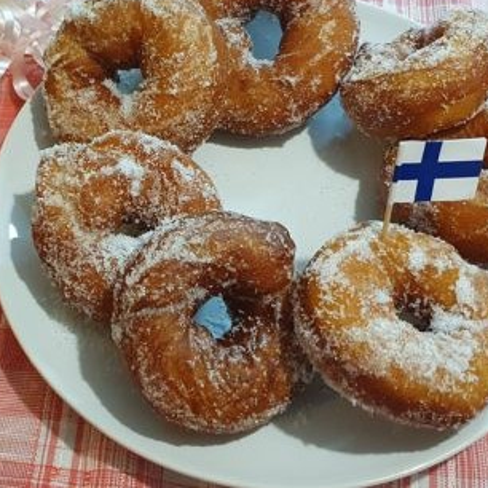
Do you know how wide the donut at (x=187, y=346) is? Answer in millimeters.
83 millimeters
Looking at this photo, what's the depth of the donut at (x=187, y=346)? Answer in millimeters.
533 millimeters
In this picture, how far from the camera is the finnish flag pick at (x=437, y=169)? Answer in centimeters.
53.7 centimeters
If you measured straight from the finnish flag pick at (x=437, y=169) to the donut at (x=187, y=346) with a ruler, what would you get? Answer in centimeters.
11.7 centimeters
